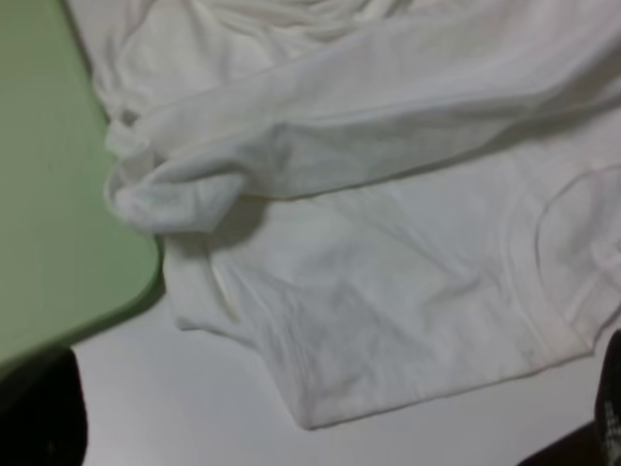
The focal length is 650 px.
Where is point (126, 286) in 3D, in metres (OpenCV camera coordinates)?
(-0.095, 0.028, 0.338)

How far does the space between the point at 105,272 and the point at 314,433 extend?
134mm

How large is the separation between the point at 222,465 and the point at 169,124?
0.569 ft

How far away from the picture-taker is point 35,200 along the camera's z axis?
1.171 ft

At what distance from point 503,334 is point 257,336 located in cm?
12.5

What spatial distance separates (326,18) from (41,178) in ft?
0.644

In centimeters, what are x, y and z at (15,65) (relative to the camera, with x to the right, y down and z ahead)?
(-17.9, -10.1, 39.7)

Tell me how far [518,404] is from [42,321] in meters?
0.240

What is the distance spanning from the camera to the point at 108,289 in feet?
1.103

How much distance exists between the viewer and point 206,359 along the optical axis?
0.330 meters

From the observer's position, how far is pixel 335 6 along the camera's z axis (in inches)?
16.32

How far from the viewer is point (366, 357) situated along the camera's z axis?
0.331 m

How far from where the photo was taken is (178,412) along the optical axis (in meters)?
0.318

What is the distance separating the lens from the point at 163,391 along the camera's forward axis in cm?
32.2

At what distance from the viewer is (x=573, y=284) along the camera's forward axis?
33.7cm

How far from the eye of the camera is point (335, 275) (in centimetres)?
34.6

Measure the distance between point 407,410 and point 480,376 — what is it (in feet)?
0.132

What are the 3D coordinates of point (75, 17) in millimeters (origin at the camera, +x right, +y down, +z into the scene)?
(-150, -138, 417)
